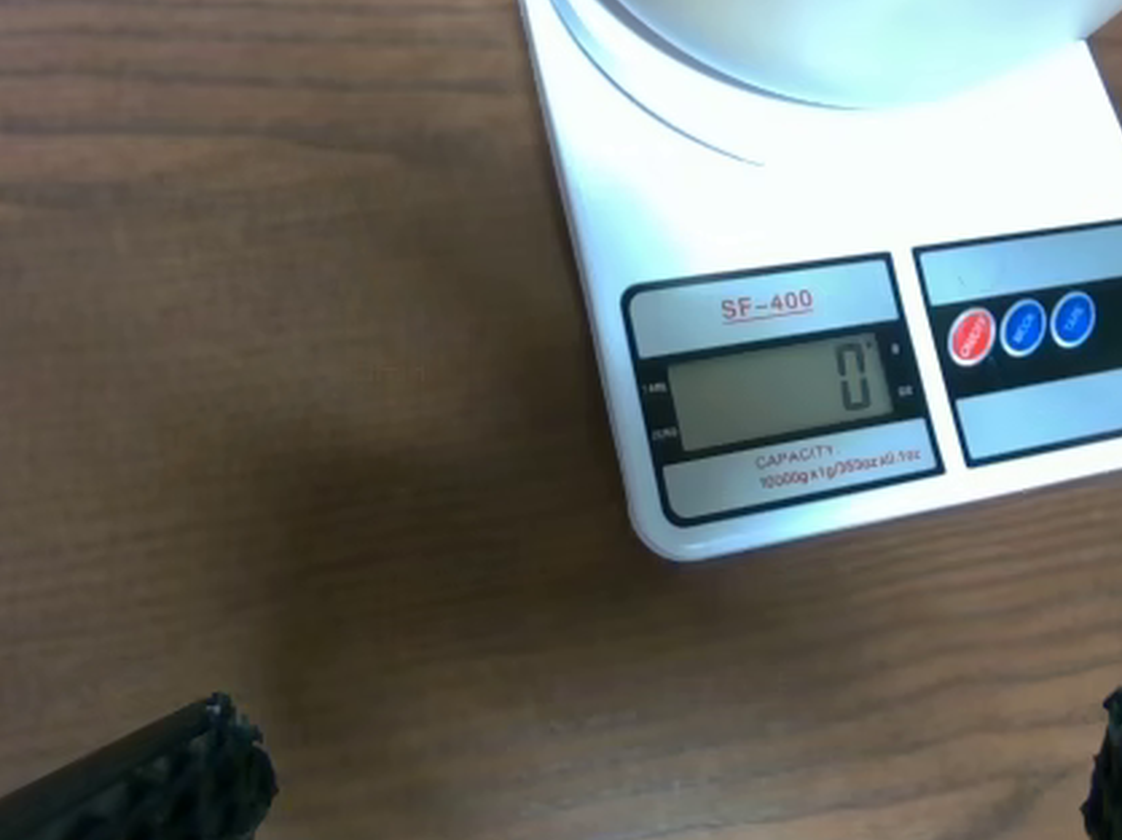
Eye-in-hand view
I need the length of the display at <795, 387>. 5.1 cm
